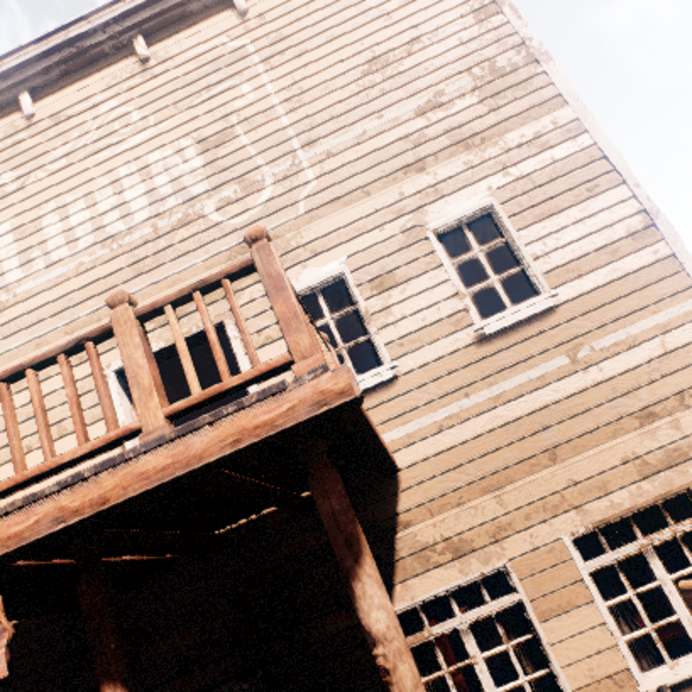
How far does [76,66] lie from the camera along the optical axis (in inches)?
350

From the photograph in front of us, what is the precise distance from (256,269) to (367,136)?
4.69 meters

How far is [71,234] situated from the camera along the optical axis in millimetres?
7853

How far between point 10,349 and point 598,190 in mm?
7833

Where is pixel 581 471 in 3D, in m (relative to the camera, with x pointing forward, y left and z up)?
(5.59, -2.47, -1.33)

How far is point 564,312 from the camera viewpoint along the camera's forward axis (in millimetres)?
6213

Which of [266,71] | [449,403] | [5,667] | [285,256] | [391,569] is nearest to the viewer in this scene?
[5,667]

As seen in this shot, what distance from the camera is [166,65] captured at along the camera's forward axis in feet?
28.3

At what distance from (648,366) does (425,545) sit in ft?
10.2

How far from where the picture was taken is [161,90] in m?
8.47

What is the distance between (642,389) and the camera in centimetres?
578

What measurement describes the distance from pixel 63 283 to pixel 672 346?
7.69 m

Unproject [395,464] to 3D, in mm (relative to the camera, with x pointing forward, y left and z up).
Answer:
(5411, -503, -1215)

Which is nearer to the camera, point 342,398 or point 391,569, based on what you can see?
point 342,398

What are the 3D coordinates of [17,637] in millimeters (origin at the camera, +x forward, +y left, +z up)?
(6018, 3769, -3359)

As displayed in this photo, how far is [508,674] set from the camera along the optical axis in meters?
10.2

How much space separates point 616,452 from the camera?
559 centimetres

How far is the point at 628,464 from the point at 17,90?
33.4 feet

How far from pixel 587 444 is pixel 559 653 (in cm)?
211

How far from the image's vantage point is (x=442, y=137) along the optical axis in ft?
24.0

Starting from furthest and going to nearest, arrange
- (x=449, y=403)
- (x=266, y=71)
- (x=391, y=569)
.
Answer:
(x=266, y=71) > (x=449, y=403) > (x=391, y=569)

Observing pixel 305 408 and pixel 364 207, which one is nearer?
pixel 305 408

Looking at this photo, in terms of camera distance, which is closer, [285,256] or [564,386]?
[564,386]
